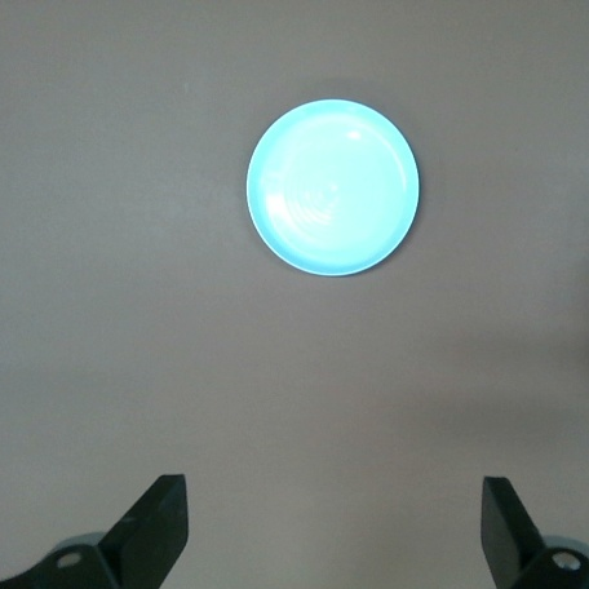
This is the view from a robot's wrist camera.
How wide should I open the fingers to get around the light blue plate at <331, 175>? -> 184 mm or so.
